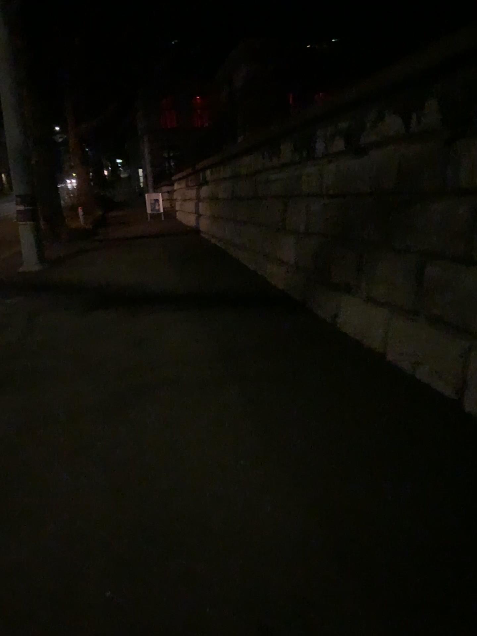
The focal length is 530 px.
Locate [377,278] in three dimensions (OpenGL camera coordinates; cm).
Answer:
(124, 29, -470)

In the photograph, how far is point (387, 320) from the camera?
14.8 feet

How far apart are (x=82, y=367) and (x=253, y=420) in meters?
2.01

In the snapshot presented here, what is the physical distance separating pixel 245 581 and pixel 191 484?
79cm

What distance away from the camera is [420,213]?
158 inches

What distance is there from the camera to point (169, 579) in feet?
6.95

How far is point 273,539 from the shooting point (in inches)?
90.6

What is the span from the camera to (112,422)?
3645 millimetres

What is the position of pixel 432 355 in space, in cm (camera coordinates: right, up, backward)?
(141, -32, -384)

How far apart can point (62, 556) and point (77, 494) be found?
492 mm

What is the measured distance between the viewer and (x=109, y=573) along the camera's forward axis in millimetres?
2174

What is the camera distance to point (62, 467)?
3.09 m

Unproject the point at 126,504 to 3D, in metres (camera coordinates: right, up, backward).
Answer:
(-0.56, -0.97, -2.65)

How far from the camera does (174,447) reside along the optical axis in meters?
3.23

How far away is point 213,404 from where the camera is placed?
150 inches
